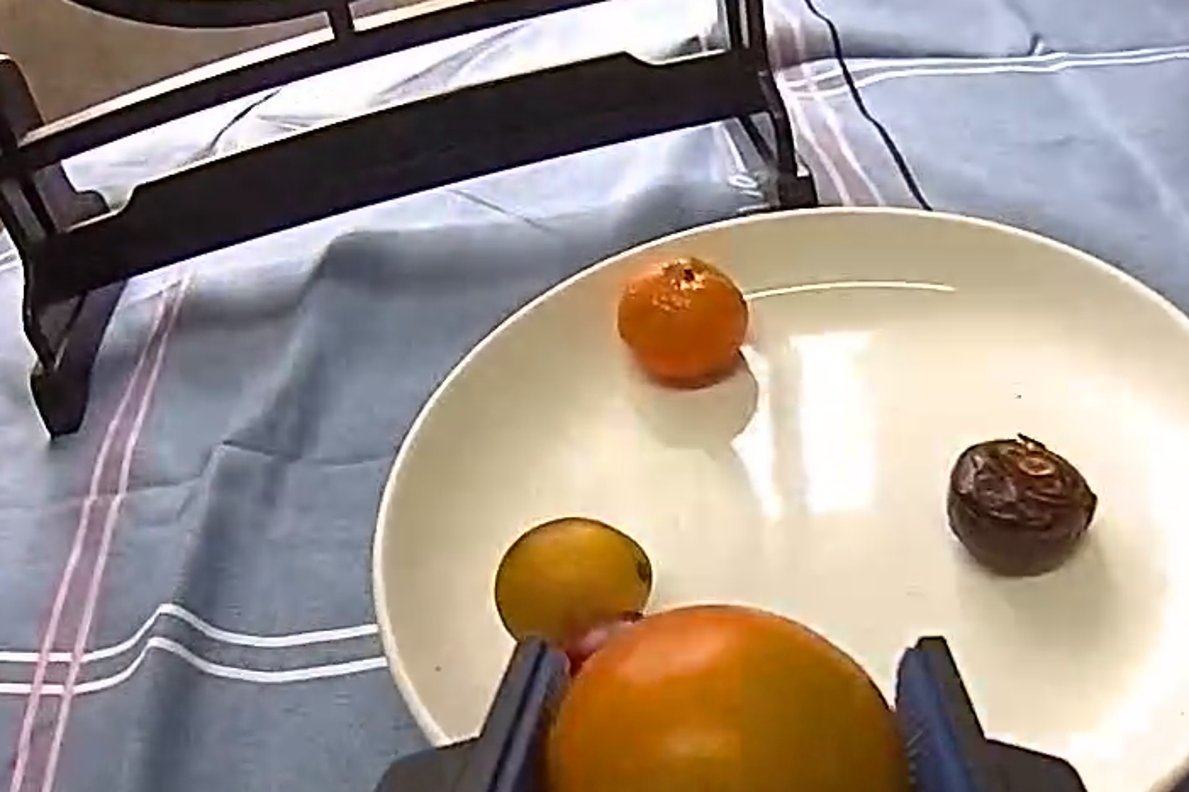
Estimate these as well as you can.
(1) Suppose the arm on whichever side of the frame is closer handles the dark wrinkled fruit near x=1020, y=502. Is that the right-side arm?
Solution: yes
(2) Is the dark wrinkled fruit near x=1020, y=502's center x pixel coordinate greater than the mandarin near x=684, y=319's?
Solution: yes
